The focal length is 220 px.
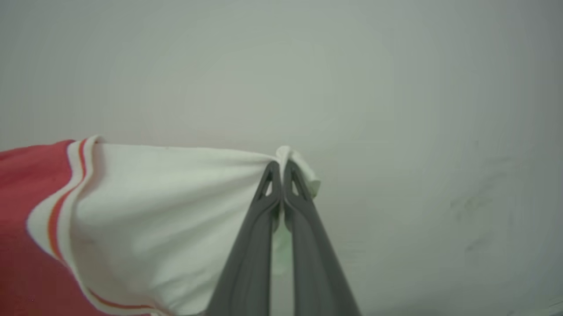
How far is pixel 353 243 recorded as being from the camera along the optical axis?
28.5 centimetres

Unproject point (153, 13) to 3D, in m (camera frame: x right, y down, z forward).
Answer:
(-0.106, -0.119, 0.173)

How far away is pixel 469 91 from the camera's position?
23.2 centimetres

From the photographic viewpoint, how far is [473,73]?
0.23m

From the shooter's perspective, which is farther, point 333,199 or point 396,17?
point 333,199

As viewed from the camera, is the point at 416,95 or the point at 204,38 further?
the point at 416,95

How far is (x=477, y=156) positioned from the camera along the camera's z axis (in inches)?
10.44

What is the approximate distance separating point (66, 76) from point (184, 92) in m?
0.10

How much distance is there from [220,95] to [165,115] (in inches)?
2.13

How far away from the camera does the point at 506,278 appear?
1.212 feet

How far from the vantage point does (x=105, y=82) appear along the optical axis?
180mm

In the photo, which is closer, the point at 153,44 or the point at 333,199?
the point at 153,44

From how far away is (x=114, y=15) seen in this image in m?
0.18

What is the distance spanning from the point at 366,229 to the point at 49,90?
1.200ft

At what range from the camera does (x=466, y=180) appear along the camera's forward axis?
276 mm

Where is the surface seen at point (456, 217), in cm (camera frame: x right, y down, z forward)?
(25.0, 8.8, 29.6)

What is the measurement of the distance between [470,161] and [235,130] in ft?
0.97
